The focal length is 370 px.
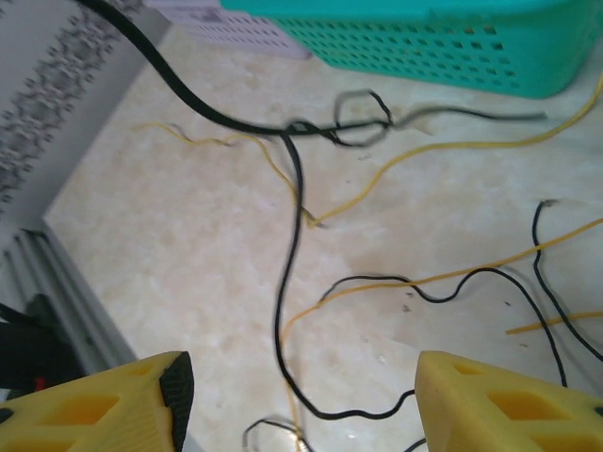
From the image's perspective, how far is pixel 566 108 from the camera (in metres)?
0.208

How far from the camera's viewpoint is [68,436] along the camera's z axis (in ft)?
0.191

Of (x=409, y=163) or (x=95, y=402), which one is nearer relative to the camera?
(x=95, y=402)

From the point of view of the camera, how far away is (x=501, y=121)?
22.7 cm

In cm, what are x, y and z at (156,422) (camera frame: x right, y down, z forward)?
(-2.9, 3.9, 7.5)

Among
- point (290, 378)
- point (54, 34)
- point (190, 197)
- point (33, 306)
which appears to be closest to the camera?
point (290, 378)

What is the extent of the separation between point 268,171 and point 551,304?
230 mm

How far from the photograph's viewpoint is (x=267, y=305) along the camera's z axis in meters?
0.269

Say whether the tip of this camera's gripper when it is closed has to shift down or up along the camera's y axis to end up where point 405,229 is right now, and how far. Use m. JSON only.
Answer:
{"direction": "up", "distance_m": 0.036}

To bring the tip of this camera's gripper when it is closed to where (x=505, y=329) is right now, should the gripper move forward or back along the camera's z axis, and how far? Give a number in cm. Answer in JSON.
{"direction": "forward", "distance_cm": 9.0}

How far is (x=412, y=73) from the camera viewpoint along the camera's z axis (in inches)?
10.19

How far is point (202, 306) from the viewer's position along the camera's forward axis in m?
0.306

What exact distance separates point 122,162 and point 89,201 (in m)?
0.072

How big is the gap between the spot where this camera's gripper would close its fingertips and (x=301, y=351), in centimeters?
15.2

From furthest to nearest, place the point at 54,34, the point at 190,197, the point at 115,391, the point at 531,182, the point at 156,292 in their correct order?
the point at 54,34, the point at 190,197, the point at 156,292, the point at 531,182, the point at 115,391

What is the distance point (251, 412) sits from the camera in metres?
0.241

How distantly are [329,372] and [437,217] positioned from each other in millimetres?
114

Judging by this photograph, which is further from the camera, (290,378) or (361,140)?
(361,140)

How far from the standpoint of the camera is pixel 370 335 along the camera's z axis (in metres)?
0.219

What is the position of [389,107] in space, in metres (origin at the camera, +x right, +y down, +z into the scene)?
(0.067, -0.093, 0.281)

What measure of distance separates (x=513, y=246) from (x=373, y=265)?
0.079 meters

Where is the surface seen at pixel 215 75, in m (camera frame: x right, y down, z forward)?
(-0.106, -0.190, 0.454)

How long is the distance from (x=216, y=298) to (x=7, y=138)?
51.0 cm

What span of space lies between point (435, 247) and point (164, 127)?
0.387 m

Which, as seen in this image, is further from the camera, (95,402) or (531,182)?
(531,182)

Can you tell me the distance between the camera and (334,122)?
307 millimetres

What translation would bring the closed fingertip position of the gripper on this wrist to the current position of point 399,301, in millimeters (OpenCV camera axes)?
(57, 7, 124)
